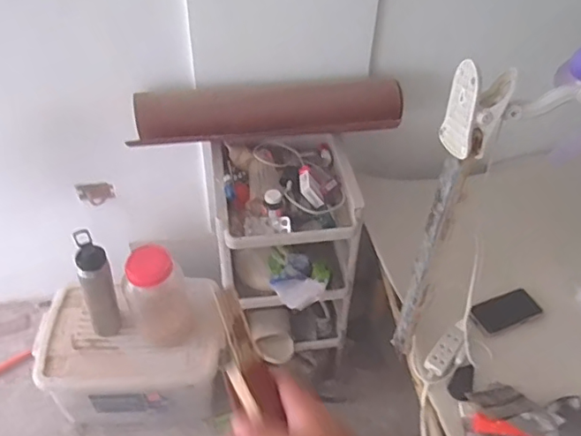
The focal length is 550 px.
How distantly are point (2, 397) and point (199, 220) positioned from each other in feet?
2.58

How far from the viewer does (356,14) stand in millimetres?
1231

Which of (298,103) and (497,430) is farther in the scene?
(298,103)

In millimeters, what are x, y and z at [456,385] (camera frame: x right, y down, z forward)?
(330, 334, 1102)

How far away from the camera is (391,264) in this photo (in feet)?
4.82

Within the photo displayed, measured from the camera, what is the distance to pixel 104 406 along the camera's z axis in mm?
1496

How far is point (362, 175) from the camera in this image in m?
1.44

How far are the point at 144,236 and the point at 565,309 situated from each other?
3.653ft

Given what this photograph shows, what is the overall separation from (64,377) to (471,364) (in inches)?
39.31

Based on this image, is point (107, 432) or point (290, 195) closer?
point (290, 195)

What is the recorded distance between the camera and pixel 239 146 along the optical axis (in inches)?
51.62

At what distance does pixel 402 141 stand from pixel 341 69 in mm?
236

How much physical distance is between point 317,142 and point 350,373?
708 millimetres

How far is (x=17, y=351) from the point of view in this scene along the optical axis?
176.1cm

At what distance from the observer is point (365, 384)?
1.61 m

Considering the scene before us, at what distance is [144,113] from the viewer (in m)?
1.26

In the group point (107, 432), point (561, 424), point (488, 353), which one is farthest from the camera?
point (107, 432)

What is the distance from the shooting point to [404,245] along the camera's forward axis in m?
1.45

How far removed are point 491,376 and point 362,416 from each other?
532 millimetres

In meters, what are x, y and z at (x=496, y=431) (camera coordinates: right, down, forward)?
(0.385, 0.399, 1.032)

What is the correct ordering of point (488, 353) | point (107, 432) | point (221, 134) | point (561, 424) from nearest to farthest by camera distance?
point (561, 424)
point (488, 353)
point (221, 134)
point (107, 432)

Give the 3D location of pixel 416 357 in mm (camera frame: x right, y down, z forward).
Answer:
(262, 290, 1151)
